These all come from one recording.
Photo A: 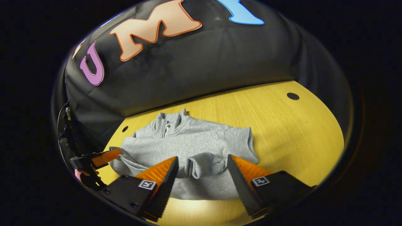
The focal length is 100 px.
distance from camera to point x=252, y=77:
352 mm
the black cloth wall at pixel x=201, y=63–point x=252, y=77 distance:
219 mm
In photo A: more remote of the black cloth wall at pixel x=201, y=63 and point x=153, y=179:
the black cloth wall at pixel x=201, y=63
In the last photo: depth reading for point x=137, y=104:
464 mm
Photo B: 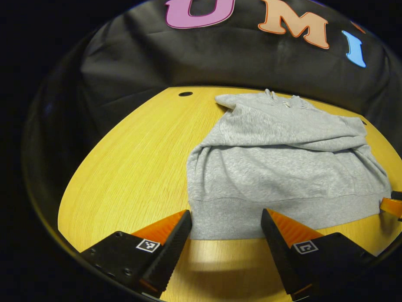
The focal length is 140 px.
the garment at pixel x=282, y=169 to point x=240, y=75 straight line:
485 mm
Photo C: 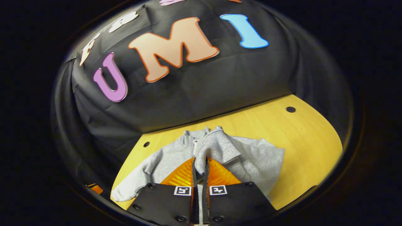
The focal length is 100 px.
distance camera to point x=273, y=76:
439 mm
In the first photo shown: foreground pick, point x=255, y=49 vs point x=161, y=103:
point x=255, y=49
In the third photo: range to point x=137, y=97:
463 mm
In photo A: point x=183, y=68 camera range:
360 mm
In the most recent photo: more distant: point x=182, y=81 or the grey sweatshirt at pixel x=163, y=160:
point x=182, y=81
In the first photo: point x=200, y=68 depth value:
358 mm
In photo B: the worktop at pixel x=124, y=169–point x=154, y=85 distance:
534 mm
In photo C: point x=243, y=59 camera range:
400 mm
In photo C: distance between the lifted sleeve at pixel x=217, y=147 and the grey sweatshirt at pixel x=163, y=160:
342 mm
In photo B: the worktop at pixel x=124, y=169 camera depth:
221 mm
